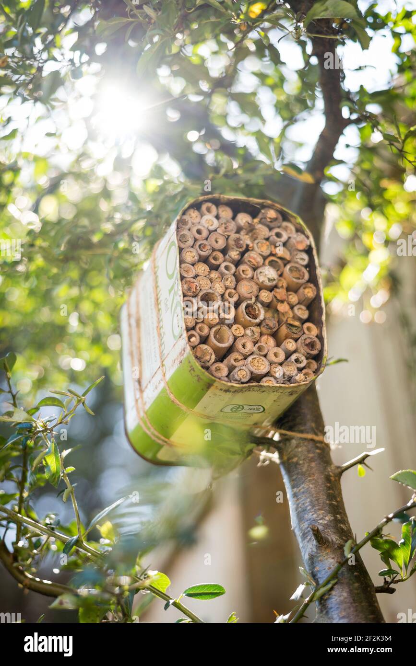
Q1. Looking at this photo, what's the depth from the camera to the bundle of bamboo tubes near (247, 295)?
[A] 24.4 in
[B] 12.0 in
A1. [A]

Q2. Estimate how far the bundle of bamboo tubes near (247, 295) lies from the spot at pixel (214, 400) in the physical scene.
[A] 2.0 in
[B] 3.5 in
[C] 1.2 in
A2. [B]

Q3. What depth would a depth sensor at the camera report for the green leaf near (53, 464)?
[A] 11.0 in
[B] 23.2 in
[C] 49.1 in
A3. [B]

